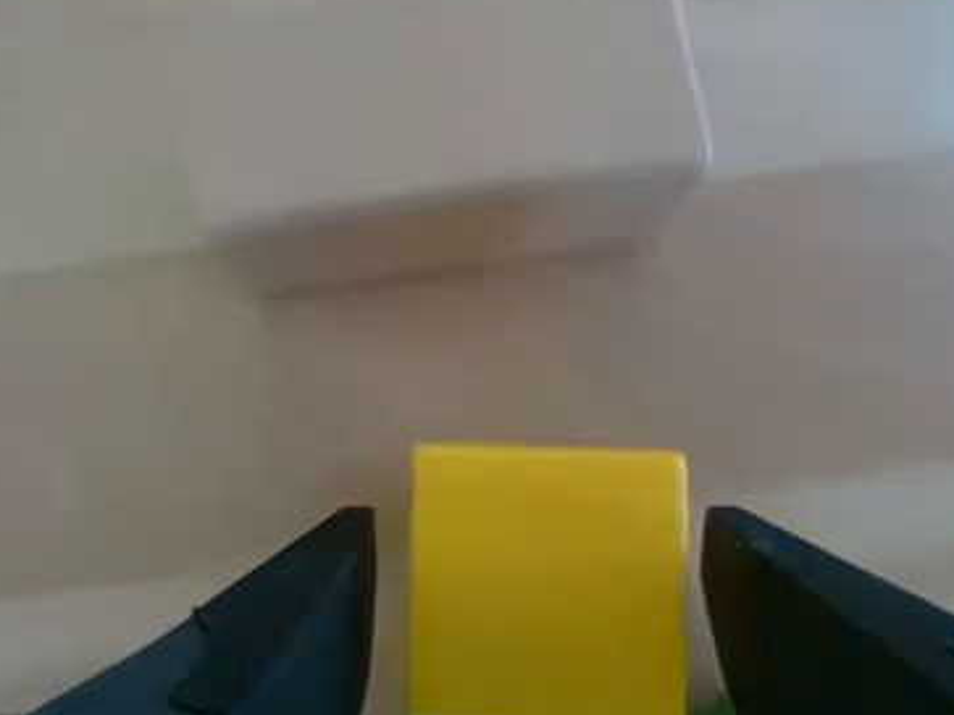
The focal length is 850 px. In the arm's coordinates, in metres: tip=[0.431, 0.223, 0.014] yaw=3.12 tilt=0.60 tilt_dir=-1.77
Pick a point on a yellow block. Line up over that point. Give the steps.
Yellow block: at (547, 584)
Where the gripper would land: (528, 550)
Offset right in the picture ≈ -0.001 m
Offset up in the picture ≈ -0.005 m
Picture right, in the arm's axes = (cos(yaw), sin(yaw)) = (cos(3.12), sin(3.12)) = (-1.000, 0.022)
Picture up, in the arm's axes = (-sin(yaw), cos(yaw)) = (-0.022, -1.000)
Move = offset right * picture right + offset up * picture up = -0.001 * (-1.000, 0.022) + (-0.005) * (-0.022, -1.000) = (0.001, 0.005) m
Goal = tip + move = (0.431, 0.223) + (0.001, 0.005) = (0.432, 0.228) m
Length of the move = sqrt(0.001^2 + 0.005^2) = 0.005 m
Lined up to begin with (within 0.02 m)? 0.005 < 0.02, so yes
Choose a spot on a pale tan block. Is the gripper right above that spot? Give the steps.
Pale tan block: at (442, 145)
Where the gripper would land: (528, 550)
Offset right in the picture ≈ -0.013 m
Offset up in the picture ≈ 0.046 m
Picture right, in the arm's axes = (cos(yaw), sin(yaw)) = (cos(3.12), sin(3.12)) = (-1.000, 0.022)
Picture up, in the arm's axes = (-sin(yaw), cos(yaw)) = (-0.022, -1.000)
Move = offset right * picture right + offset up * picture up = -0.013 * (-1.000, 0.022) + 0.046 * (-0.022, -1.000) = (0.012, -0.046) m
Goal = tip + move = (0.431, 0.223) + (0.012, -0.046) = (0.443, 0.177) m
Length of the move = sqrt(0.012^2 + (-0.046)^2) = 0.048 m
Lined up (within 0.02 m)? 0.048 >= 0.02, so no
